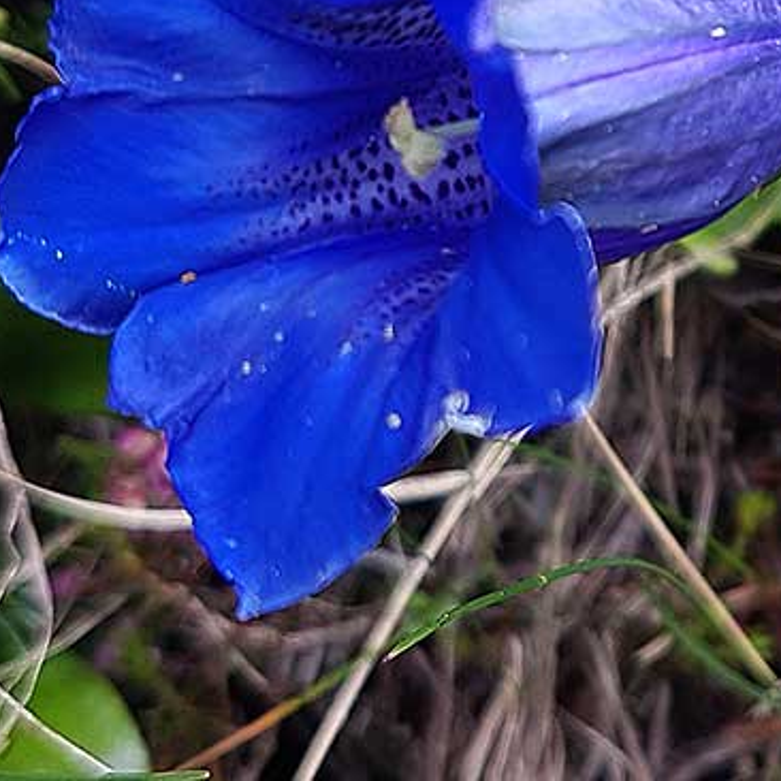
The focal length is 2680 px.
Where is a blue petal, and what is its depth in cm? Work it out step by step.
Position in the image: (214, 188)
Endpoints: (1, 218), (474, 150)
Apparent size = √((474 − 1)² + (218 − 150)²) = 478 px
Actual size ≈ 2.9 cm
Distance = focal length × actual size / apparent size = 2680 × 2.9 / 478 = 16.3 cm
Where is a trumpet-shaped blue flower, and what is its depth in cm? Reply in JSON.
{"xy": [376, 148], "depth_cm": 16.5}
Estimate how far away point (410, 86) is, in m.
0.17
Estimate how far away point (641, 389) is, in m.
0.21
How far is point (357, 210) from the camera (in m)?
0.16
